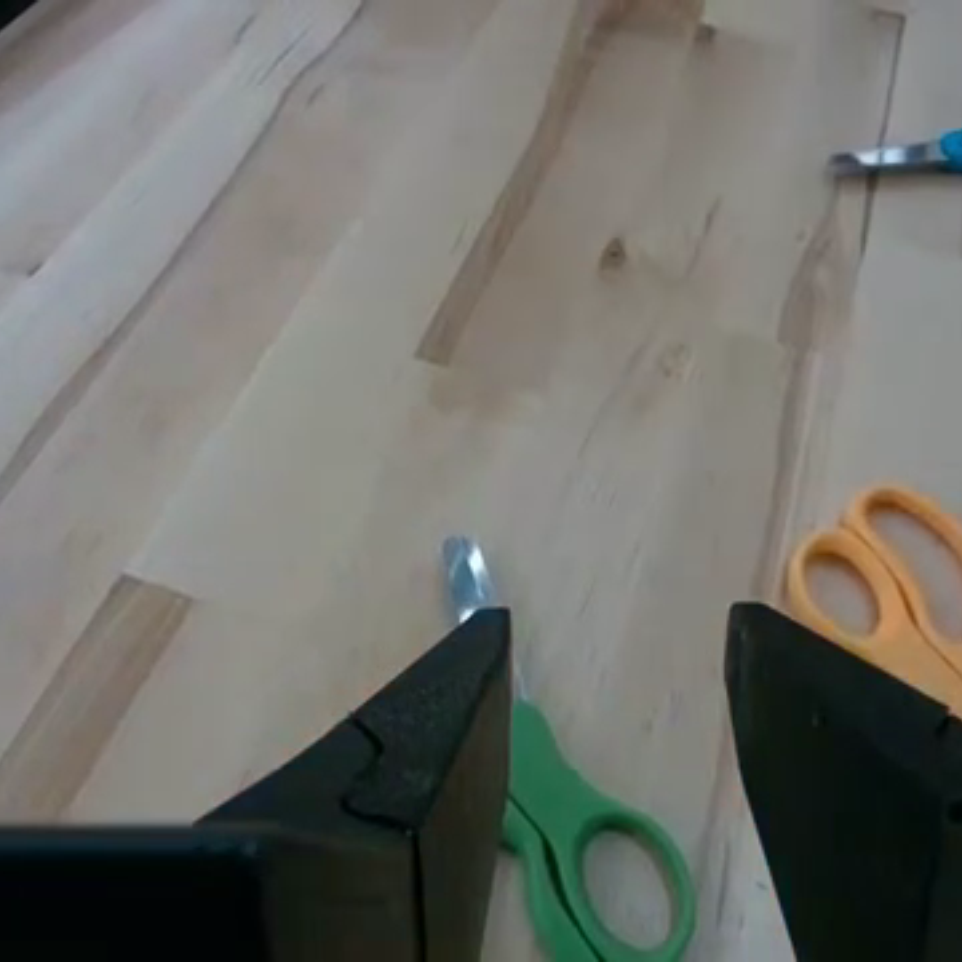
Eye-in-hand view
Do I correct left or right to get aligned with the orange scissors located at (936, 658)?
right
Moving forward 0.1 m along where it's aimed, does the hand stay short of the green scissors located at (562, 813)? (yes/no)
no
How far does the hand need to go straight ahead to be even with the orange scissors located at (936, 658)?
0.099 m
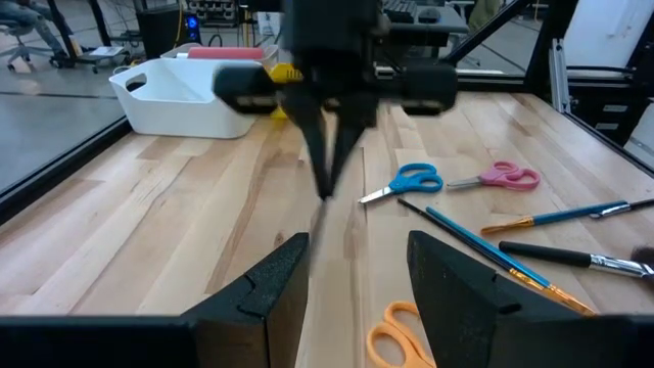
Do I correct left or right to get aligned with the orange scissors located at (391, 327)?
right
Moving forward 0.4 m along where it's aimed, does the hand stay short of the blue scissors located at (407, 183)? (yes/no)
no
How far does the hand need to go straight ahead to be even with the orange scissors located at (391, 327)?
0.090 m
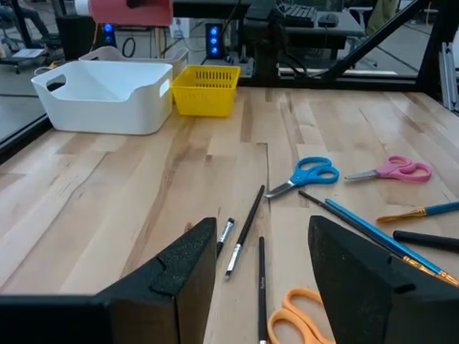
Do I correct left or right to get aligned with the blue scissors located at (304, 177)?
right
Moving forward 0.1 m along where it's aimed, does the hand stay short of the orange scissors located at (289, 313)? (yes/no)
no
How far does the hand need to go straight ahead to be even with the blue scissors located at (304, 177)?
0.269 m
